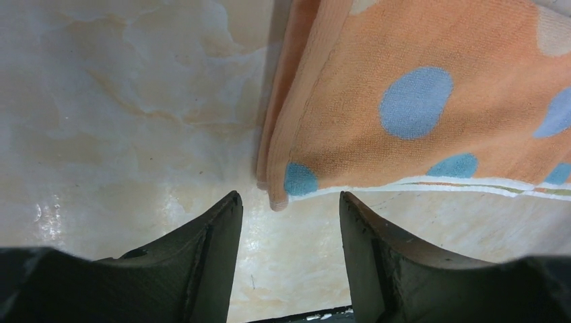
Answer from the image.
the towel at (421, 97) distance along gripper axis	5.5 centimetres
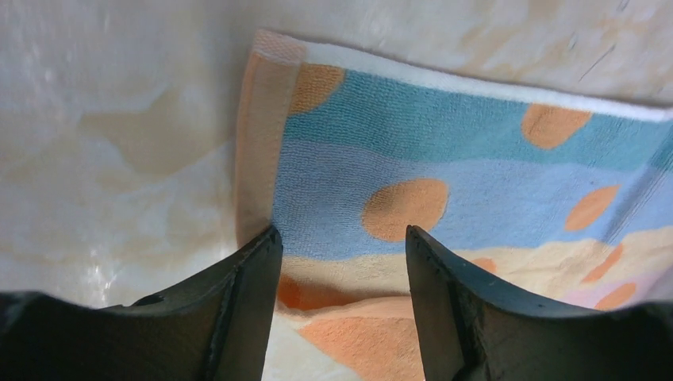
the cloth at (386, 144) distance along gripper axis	2.4 centimetres
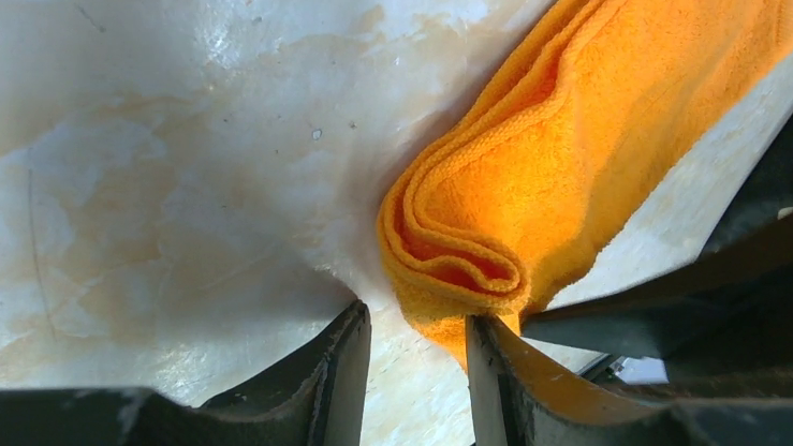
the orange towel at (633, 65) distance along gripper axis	6.6 centimetres
